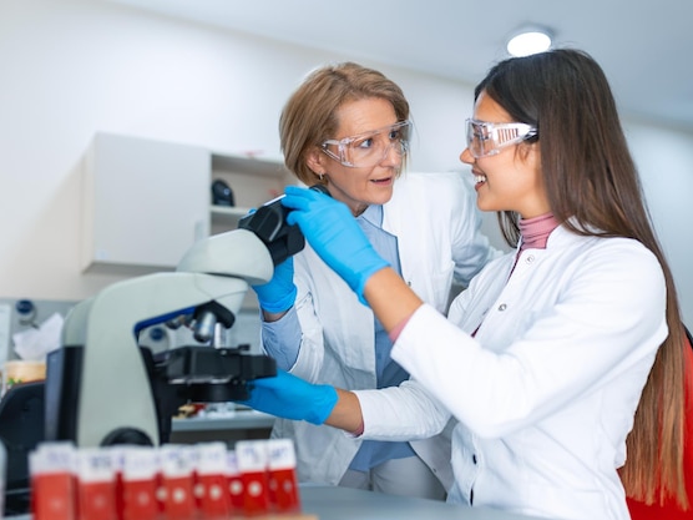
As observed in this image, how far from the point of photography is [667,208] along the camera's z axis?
531 cm

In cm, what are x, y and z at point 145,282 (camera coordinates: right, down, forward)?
(-26, 3, 91)

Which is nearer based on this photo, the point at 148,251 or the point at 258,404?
the point at 258,404

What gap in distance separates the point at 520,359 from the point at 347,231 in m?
0.36

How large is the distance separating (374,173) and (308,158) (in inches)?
8.4

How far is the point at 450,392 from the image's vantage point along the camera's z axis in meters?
1.03

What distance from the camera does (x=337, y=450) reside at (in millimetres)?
1714

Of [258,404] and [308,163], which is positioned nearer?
[258,404]

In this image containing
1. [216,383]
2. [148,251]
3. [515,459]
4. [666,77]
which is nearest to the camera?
[216,383]

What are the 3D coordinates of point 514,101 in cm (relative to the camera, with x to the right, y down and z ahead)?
(32, -30, 133)

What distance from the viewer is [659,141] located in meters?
5.42

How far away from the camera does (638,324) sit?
43.1 inches

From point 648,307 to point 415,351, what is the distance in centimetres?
38

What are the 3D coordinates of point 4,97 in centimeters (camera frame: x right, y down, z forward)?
(-161, -76, 327)

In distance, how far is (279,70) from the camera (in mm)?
4019

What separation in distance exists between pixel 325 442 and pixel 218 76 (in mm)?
2622

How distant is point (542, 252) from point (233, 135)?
108 inches

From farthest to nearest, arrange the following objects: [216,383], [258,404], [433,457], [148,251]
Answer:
[148,251] > [433,457] > [258,404] > [216,383]

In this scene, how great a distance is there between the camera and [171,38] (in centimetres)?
372

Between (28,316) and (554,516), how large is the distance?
2.73 m

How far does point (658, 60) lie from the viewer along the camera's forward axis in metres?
4.37

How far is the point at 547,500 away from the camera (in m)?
1.12
